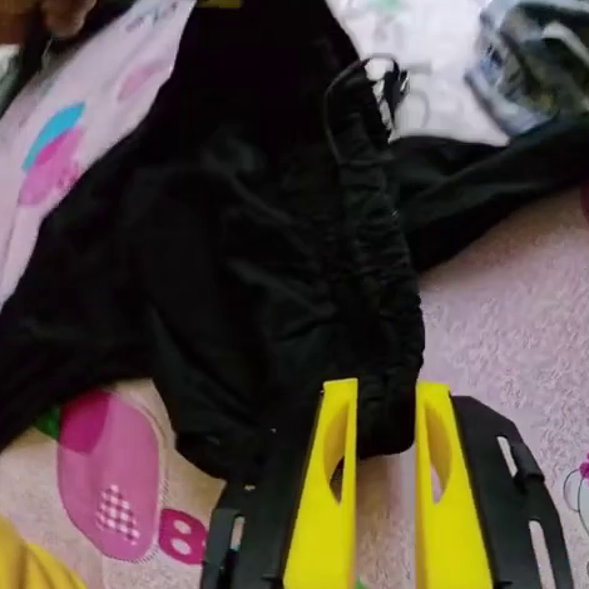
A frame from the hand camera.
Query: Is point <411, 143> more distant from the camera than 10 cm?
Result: Yep
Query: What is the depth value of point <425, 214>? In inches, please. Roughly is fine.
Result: 7 in
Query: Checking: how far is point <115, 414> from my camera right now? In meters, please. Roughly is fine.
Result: 0.21 m
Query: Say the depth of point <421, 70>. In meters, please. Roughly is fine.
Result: 0.24 m
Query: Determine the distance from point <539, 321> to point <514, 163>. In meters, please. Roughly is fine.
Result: 0.09 m
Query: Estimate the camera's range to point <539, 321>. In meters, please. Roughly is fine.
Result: 0.15 m
